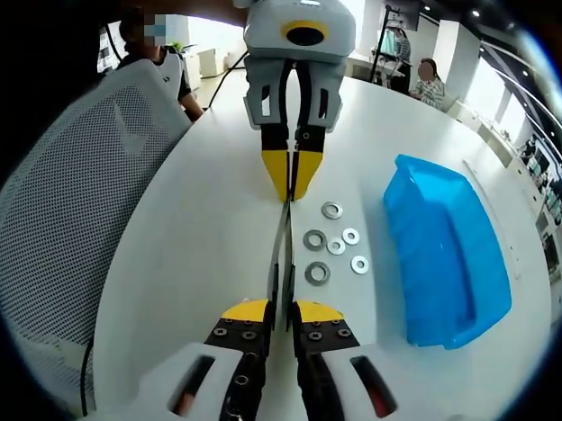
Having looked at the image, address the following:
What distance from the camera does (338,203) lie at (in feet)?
0.581

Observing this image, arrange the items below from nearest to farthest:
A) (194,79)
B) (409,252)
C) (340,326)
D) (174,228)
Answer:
(340,326)
(409,252)
(174,228)
(194,79)

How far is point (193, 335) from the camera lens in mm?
101

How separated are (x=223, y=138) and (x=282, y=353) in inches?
9.83

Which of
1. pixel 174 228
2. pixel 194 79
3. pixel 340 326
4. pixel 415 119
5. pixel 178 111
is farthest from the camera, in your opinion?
pixel 194 79

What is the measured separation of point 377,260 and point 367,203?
61mm

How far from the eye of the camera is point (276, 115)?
5.36 inches

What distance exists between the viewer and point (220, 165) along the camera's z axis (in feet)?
0.674

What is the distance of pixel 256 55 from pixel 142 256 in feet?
0.626

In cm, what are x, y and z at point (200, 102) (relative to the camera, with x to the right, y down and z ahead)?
(-112.8, -152.3, 218.5)

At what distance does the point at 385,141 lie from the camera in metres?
0.263

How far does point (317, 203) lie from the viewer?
0.576 feet

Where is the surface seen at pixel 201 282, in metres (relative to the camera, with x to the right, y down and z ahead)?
(-0.060, 0.053, 0.126)

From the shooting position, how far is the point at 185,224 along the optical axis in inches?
6.14

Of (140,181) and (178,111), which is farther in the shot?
(178,111)

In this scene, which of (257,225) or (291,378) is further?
(257,225)

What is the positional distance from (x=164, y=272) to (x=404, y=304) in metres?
0.196

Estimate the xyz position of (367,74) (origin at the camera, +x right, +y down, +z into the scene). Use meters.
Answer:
(1.067, -1.728, 1.762)

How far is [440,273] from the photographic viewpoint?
0.084 metres

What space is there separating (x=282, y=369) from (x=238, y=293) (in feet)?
0.204

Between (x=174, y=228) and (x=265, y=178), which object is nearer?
(x=174, y=228)

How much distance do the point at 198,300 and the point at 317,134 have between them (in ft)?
0.513

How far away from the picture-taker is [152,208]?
0.543 ft
